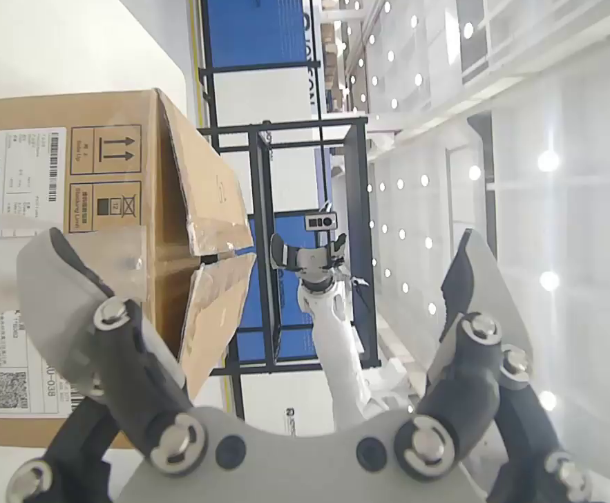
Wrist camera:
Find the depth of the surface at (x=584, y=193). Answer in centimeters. The camera sees the surface at (x=584, y=193) at a depth of 381.4 centimeters.
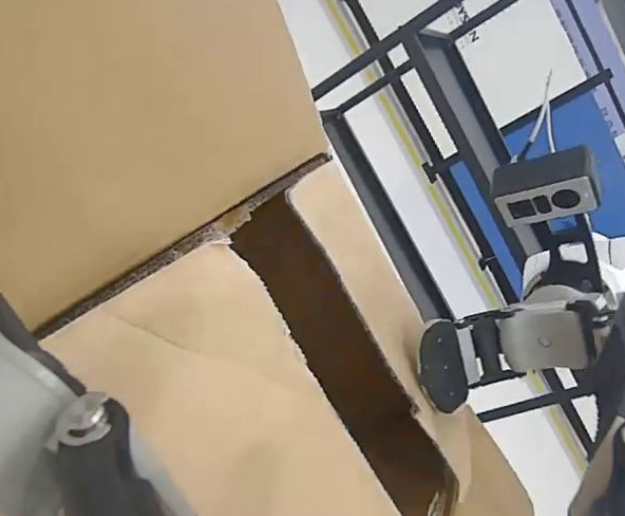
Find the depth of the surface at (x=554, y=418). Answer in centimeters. The camera sees the surface at (x=554, y=418) at a depth of 298.4 centimeters.
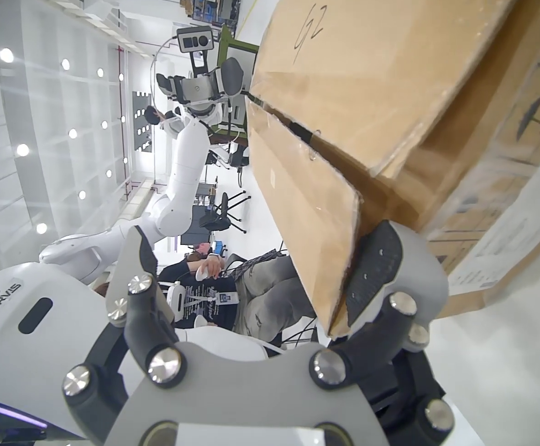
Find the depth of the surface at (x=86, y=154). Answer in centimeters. The camera sees the surface at (x=86, y=154) at a depth of 477.4 centimeters.
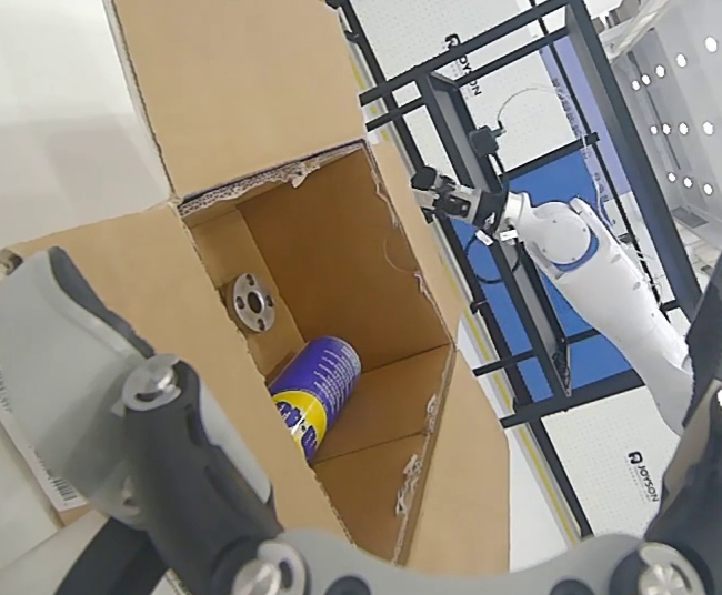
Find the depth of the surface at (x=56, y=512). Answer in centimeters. The camera sees the surface at (x=56, y=512) at a depth of 33.1 centimeters.
